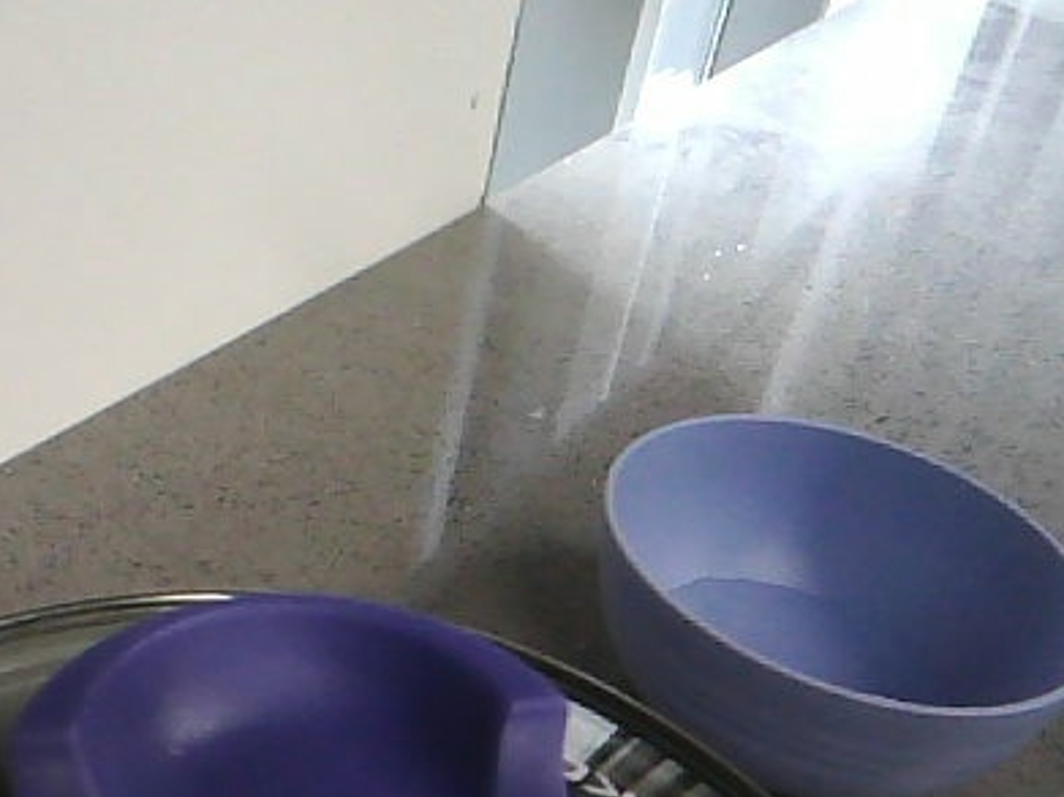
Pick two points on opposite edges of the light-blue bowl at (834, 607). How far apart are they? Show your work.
True size ~ 14.4 cm
Edges: (621, 454), (1027, 742)
Apparent size = sqrt((1027 - 621)**2 + (742 - 454)**2) = 498 px
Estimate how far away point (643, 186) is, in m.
0.822
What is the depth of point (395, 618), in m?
0.148
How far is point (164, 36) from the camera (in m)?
0.461
